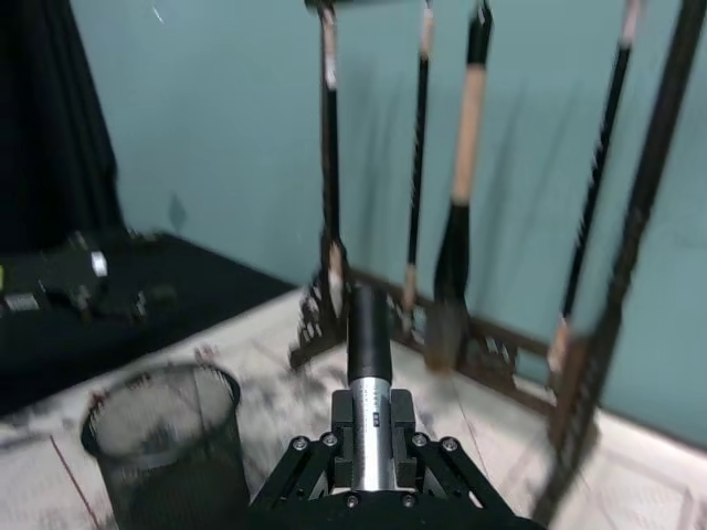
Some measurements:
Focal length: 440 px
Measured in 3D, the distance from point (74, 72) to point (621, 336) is 109.2 cm.
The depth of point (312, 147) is 54.2 cm.
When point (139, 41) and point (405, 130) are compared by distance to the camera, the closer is point (405, 130).
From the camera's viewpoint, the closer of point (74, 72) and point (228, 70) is point (228, 70).
